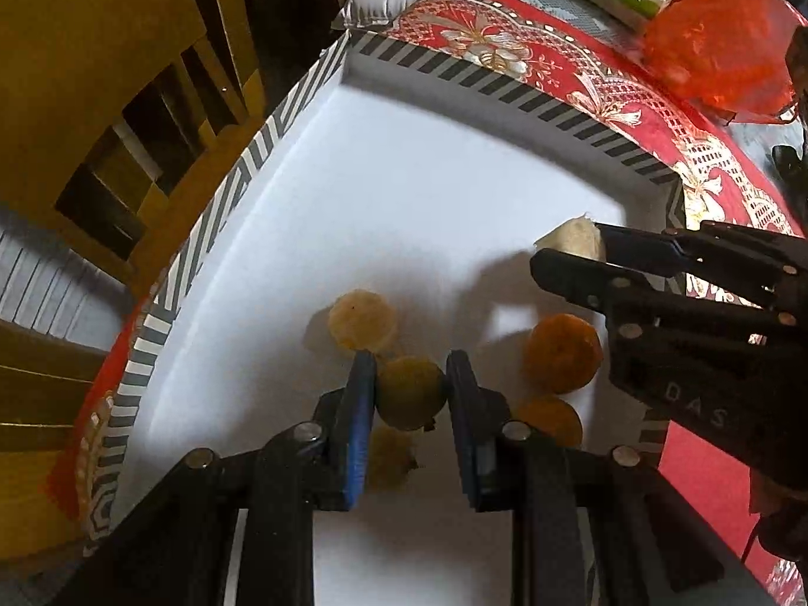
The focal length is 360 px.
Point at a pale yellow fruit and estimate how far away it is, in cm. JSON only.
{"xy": [362, 319], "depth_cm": 14.3}
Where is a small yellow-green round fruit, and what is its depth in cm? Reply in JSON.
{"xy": [411, 393], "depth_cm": 10.8}
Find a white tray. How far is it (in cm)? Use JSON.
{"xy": [392, 178], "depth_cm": 18.6}
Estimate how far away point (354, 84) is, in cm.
20.3
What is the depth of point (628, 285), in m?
0.107
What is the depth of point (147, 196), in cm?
54.2
